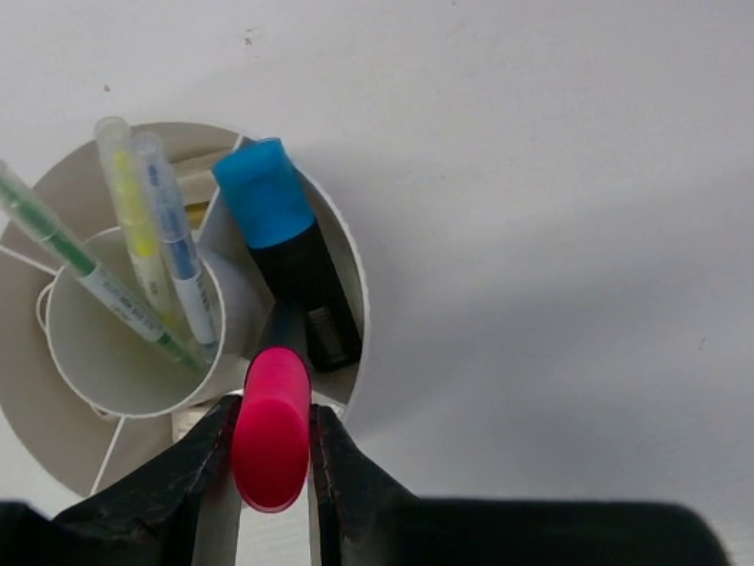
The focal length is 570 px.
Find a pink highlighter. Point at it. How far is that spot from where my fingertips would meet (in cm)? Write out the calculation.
Where the fingertips would meet: at (275, 413), depth ≈ 14.9 cm
Pink highlighter: at (272, 441), depth ≈ 11.1 cm
Ahead = object depth - fingertip depth = 11.1 - 14.9 = -3.8 cm
Right of the fingertips ≈ 0.1 cm
Down from the fingertips ≈ 0.1 cm
Distance = √(ahead² + right² + down²) = √((-3.8)² + 0.1² + 0.1²) = 3.8 cm
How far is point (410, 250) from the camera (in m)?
0.281
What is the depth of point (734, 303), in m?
0.259
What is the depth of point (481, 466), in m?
0.278
